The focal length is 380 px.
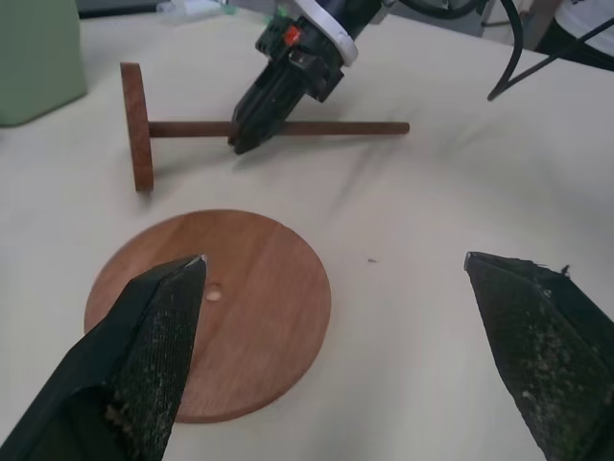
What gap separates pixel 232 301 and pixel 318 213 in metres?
0.10

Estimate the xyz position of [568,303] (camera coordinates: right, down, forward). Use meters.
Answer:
(0.048, 0.013, 0.068)

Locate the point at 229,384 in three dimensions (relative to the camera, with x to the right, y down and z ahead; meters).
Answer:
(-0.038, 0.075, 0.188)

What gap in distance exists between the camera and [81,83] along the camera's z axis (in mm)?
368

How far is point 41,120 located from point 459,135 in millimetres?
406

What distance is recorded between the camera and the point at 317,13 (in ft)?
0.84

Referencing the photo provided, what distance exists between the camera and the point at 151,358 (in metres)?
0.07

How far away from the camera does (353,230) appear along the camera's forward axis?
0.28 metres

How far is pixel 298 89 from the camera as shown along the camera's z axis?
0.28 metres

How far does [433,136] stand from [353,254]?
0.603ft

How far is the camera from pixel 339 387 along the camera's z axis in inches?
7.93

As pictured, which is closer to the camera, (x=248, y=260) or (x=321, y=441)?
(x=321, y=441)

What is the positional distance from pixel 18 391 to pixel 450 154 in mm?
365

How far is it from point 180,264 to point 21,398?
6.63 inches

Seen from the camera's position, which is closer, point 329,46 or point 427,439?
point 427,439

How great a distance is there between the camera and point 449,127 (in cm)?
39.2

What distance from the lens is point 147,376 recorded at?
0.07 metres

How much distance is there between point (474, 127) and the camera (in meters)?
0.40

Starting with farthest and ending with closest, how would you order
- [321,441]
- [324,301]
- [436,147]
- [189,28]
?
[189,28] > [436,147] > [324,301] > [321,441]

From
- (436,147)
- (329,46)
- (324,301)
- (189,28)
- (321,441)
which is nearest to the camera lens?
(321,441)

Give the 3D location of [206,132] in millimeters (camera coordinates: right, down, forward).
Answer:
(-77, -79, 296)

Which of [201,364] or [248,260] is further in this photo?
[248,260]

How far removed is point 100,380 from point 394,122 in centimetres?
35.9
